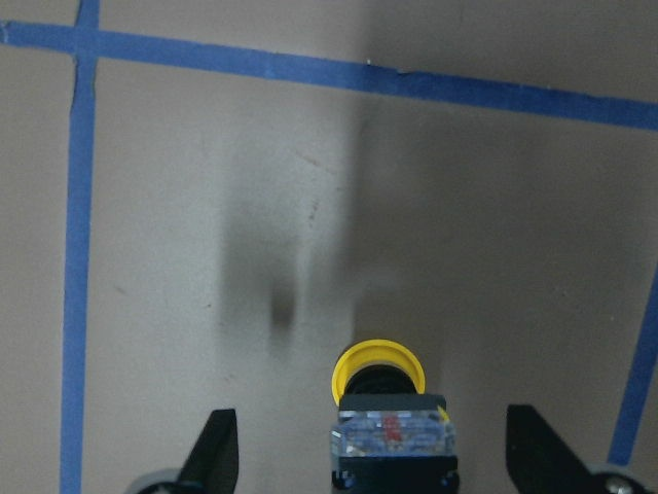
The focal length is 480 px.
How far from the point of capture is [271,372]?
0.21 m

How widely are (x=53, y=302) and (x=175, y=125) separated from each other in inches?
3.67

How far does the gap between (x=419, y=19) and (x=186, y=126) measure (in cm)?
9.9

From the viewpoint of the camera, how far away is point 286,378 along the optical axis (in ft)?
0.69

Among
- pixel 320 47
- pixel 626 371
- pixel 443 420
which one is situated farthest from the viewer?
pixel 626 371

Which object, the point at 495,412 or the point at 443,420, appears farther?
the point at 495,412

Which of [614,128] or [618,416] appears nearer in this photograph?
[614,128]

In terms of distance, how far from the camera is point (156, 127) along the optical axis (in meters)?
0.19

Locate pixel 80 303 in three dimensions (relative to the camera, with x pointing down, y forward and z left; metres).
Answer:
(0.025, 0.208, 0.111)

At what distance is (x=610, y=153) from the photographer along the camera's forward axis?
18.8cm

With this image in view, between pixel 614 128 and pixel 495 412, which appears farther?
pixel 495 412

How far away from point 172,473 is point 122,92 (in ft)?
0.55

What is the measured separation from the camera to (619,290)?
0.20 metres

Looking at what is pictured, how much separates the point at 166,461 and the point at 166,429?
1.6 cm

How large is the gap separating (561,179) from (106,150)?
0.18 metres

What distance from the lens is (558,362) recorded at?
0.677 ft

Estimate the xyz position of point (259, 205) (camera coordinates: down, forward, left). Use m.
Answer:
(-0.017, 0.196, 0.032)

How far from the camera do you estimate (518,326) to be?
8.01 inches

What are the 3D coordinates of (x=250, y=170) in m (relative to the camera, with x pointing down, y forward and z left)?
(-0.030, 0.193, 0.035)

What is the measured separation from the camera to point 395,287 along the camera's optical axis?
0.662 feet

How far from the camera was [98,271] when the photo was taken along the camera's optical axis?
0.664ft

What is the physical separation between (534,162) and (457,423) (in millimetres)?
117

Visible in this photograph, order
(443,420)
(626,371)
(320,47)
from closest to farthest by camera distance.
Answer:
(443,420) → (320,47) → (626,371)
